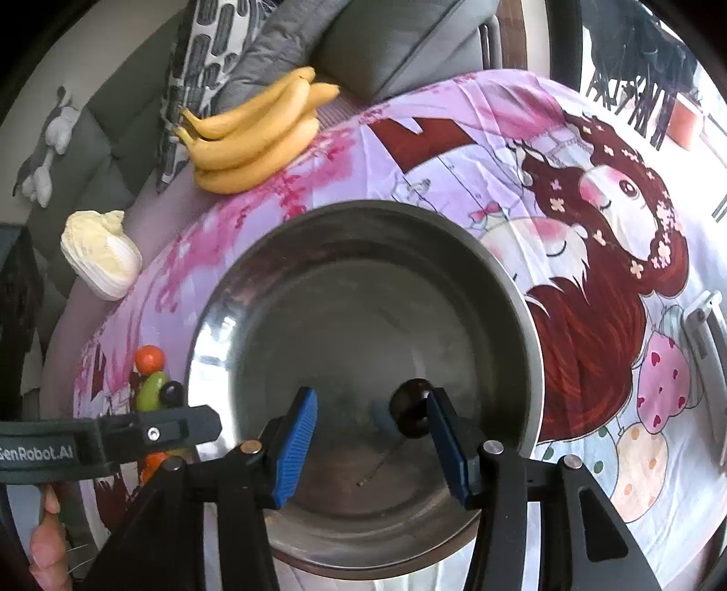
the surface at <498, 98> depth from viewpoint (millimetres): 216
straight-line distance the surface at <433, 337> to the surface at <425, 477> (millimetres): 83
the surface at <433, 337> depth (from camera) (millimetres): 163
